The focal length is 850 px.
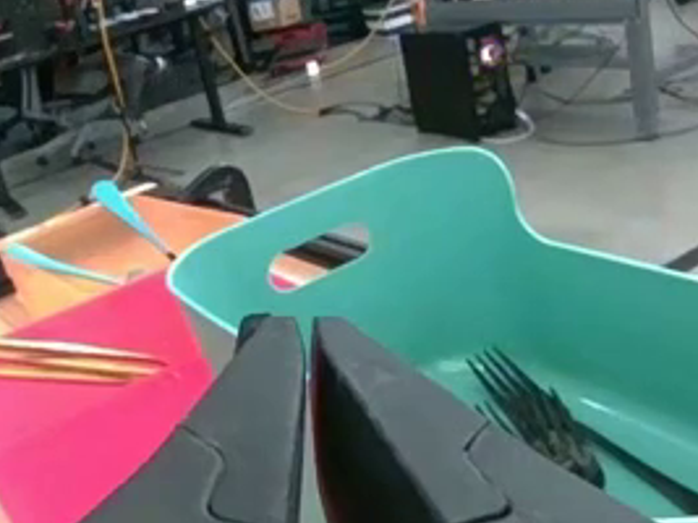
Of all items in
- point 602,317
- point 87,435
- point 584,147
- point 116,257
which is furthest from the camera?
point 584,147

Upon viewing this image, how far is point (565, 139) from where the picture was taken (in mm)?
3332

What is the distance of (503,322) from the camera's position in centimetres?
45.4

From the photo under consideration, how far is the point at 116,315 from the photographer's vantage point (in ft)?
1.693

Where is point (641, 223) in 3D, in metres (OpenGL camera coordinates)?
(0.830, 0.114, -2.578)

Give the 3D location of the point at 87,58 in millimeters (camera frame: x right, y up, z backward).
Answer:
(-1281, 992, -3998)

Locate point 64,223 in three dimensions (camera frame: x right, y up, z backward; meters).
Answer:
(-0.245, 0.033, -0.706)

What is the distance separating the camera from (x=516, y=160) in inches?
128.30

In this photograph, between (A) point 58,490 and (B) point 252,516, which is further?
(A) point 58,490

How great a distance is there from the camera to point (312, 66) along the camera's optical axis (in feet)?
15.241

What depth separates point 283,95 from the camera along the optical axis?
457.9 cm

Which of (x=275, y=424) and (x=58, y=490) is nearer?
(x=275, y=424)

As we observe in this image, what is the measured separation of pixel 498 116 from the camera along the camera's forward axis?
368.3cm

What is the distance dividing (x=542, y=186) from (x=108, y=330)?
2.594 m

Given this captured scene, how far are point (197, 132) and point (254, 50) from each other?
610 millimetres

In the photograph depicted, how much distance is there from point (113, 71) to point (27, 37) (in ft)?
1.384

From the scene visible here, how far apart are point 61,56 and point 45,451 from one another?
12.318 feet

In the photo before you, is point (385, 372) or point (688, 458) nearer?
point (385, 372)

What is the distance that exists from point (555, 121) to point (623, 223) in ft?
3.572

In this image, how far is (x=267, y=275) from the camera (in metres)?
0.413

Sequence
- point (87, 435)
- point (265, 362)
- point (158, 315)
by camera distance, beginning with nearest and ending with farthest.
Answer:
1. point (265, 362)
2. point (87, 435)
3. point (158, 315)

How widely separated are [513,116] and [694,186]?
108.3 centimetres

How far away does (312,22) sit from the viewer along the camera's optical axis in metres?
4.681
